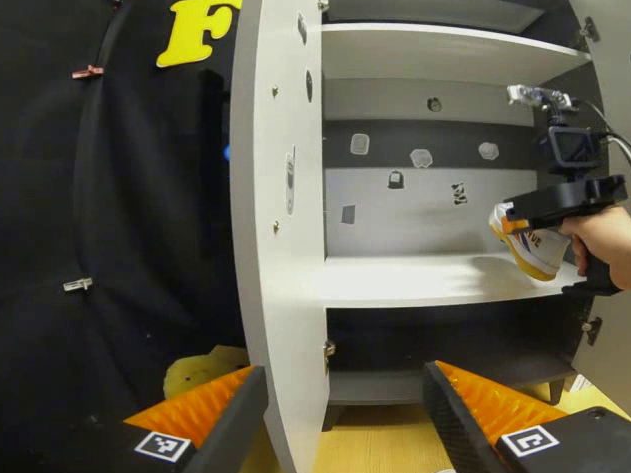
(1) What's the distance to the surface at (250, 222) from the camera position in centimetres? Just the number.
Solution: 17.5
(2) Which is farther away in this picture, the surface at (267, 84) or the surface at (88, 179)?
Solution: surface at (88, 179)
(3) From this vantage point, how far off is the surface at (135, 287) in centimetres? Just the number.
Solution: 84.6
(4) For this image, determine the depth of the surface at (326, 107). Use centimetres. Just the number.
Solution: 63.7
